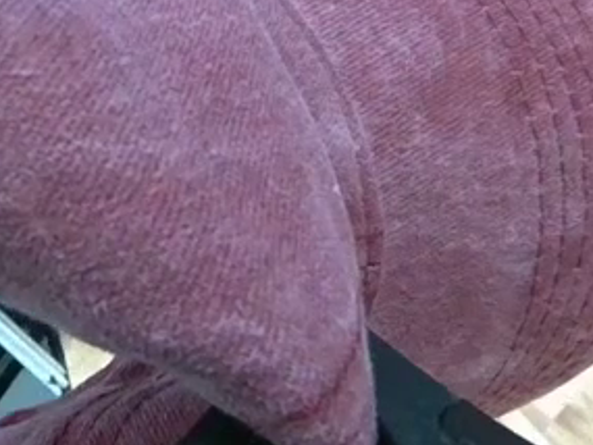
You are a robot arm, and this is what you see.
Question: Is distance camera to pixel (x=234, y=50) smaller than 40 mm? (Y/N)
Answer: N

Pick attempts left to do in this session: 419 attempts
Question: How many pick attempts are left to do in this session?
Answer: There are 419 attempts left to do.

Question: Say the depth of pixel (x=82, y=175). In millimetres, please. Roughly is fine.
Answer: It's 68 mm away.

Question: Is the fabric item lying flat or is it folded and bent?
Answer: folded and bent

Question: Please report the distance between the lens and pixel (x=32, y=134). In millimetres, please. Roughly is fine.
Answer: That's 68 mm.

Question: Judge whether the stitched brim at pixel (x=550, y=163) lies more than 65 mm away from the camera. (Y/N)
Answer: Y

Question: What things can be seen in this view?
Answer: dusty pink stitched fabric item, dark gripper parts, pale surface, grey-and-black object at left

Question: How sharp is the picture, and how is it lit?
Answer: The picture is slightly soft and blurry, with fairly bright, even light.

